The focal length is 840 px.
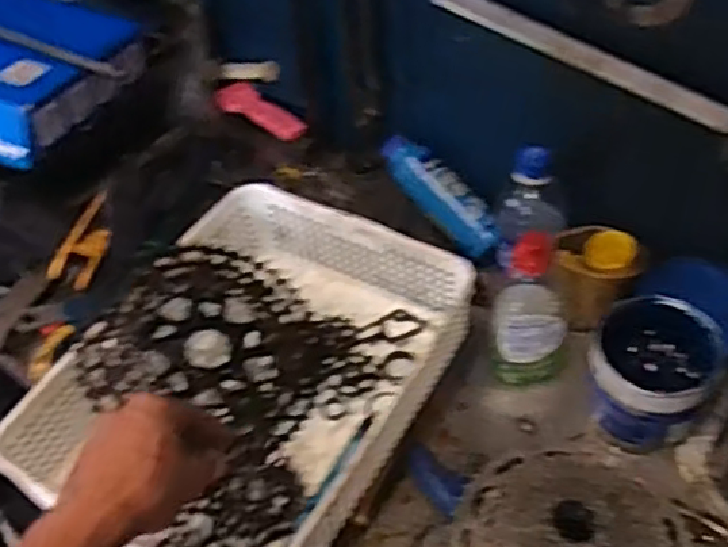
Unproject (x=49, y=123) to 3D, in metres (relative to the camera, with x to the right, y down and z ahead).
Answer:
(-0.285, -0.135, 0.800)

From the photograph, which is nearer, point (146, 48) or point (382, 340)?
point (382, 340)

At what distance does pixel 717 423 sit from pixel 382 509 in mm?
290

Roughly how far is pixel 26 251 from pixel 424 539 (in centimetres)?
50.4

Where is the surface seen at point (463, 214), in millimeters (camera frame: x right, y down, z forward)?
(100, -59, 840)

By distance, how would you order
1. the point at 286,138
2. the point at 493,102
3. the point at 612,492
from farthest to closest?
1. the point at 286,138
2. the point at 493,102
3. the point at 612,492

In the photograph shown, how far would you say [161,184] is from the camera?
2.956ft

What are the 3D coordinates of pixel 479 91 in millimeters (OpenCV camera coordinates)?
(113, -177, 823)

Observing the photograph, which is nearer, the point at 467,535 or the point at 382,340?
the point at 467,535

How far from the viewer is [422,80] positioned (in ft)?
2.800

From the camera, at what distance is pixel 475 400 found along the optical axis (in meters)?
0.763

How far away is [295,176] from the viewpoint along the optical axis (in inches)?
37.07

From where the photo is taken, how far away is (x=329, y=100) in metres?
0.936

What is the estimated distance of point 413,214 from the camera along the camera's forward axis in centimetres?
86.3

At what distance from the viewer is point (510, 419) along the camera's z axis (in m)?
0.735

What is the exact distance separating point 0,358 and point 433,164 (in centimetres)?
44.5

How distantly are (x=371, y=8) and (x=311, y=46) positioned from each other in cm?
11.0

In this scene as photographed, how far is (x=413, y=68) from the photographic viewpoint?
33.42 inches

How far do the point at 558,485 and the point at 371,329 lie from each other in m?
0.224

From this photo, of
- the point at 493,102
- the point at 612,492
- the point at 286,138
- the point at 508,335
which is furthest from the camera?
the point at 286,138

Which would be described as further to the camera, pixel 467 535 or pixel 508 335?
pixel 508 335

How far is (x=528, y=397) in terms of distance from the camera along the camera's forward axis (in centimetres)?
75.0

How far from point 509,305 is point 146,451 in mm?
337
